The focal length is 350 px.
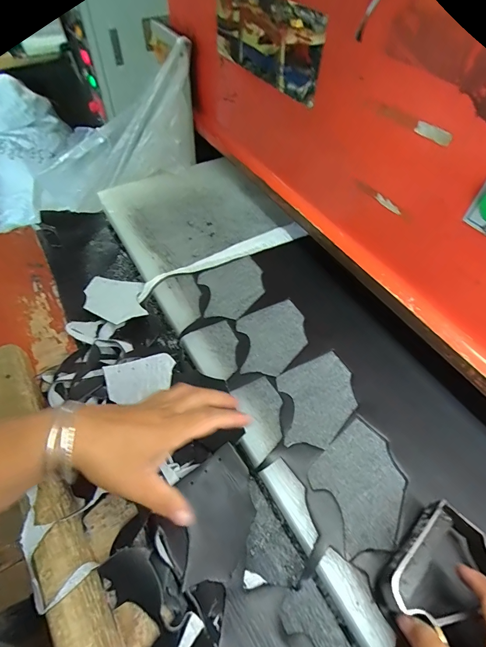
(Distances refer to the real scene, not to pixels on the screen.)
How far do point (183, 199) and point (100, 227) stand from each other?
0.168 meters

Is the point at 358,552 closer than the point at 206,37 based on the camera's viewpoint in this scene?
Yes

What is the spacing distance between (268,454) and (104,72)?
123.1cm

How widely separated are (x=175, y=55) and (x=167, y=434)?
0.701 meters

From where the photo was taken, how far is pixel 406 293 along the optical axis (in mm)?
473

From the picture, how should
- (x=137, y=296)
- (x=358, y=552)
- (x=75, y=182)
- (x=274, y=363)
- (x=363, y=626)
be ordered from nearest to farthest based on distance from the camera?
(x=363, y=626) → (x=358, y=552) → (x=274, y=363) → (x=137, y=296) → (x=75, y=182)

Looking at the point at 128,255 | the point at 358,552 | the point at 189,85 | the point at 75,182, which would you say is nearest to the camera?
the point at 358,552

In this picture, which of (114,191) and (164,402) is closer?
(164,402)

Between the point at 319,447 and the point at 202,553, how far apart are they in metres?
0.171

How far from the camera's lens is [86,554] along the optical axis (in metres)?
0.351

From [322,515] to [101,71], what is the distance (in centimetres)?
129.4

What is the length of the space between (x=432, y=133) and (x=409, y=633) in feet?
1.531

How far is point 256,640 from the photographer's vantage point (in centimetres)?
33.3

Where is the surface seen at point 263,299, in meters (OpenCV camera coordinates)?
(0.032, -0.038, 0.555)

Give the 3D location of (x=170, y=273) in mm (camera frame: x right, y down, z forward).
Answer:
(-118, -81, 569)

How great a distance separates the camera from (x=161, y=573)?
349 millimetres

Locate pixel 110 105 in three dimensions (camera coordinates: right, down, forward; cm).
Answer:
(-45.0, -74.6, 119.7)

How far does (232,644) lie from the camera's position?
0.324 metres

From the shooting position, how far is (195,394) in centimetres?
34.2

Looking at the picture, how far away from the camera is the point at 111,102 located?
119.4 cm

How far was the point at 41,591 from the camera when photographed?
0.310m

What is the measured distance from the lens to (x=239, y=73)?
0.638 metres
